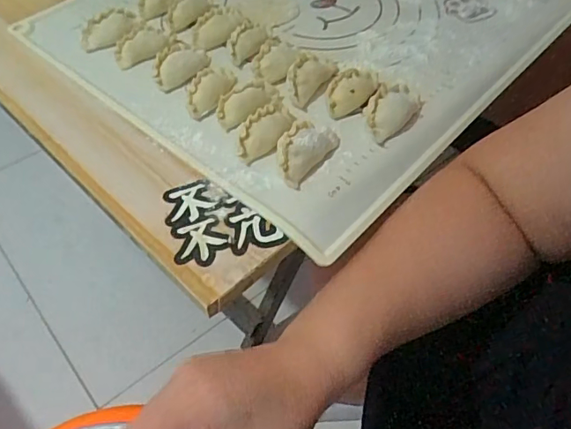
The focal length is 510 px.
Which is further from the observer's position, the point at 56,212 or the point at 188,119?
the point at 56,212

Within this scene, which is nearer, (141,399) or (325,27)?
(325,27)

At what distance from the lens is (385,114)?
1.299ft

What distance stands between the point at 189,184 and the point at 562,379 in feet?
1.026

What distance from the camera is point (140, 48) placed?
1.493 ft

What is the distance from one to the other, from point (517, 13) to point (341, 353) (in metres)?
0.406

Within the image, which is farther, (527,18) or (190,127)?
(527,18)

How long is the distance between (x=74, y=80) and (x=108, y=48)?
0.048 meters

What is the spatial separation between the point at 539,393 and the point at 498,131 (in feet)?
0.668

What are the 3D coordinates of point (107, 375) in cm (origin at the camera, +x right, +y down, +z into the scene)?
(-28.5, 25.7, 81.6)

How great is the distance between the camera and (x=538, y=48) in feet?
1.575

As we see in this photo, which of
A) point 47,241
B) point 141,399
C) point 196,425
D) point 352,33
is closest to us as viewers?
point 196,425

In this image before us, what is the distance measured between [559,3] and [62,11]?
1.643ft

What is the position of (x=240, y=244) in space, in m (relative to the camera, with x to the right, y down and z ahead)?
(-0.030, 0.020, 0.339)

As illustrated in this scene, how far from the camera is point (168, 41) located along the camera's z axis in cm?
47.5

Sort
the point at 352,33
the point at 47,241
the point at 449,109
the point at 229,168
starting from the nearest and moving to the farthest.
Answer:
the point at 229,168, the point at 449,109, the point at 352,33, the point at 47,241

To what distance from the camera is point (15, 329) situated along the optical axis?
88.8 cm

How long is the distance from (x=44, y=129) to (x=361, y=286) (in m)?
0.278

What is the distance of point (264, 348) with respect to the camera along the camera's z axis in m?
0.285

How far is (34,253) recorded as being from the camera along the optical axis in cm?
97.4

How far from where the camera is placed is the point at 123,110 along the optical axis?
41.7 cm

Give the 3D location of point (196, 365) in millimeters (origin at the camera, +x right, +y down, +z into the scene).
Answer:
(-46, 79, 268)

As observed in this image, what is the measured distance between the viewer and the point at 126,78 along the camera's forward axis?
447mm
